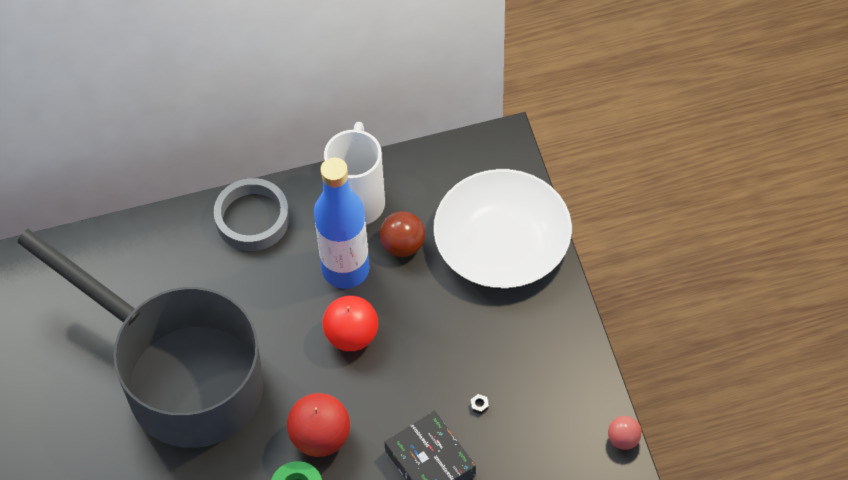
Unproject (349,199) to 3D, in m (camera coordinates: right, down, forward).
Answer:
(-0.088, -0.048, 2.368)

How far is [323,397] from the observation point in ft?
7.750

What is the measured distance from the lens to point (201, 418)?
233.3cm

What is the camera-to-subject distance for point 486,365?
244.8 centimetres

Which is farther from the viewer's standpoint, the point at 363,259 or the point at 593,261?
the point at 593,261

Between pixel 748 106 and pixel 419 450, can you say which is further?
pixel 748 106

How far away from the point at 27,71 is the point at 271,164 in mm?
439

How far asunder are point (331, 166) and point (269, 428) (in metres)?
0.333

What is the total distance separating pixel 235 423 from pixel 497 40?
2.196 ft

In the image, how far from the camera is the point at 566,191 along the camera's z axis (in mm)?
3293

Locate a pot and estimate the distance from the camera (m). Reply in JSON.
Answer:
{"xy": [176, 356], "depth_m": 2.460}

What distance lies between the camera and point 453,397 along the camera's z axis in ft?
7.965

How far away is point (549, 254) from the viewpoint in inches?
98.79

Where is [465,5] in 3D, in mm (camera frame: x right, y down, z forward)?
(54, -307, 2628)

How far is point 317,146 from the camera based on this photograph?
2.812 meters

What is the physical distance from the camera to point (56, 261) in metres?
2.404

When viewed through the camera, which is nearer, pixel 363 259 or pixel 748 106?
pixel 363 259

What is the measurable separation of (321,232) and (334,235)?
0.020 meters
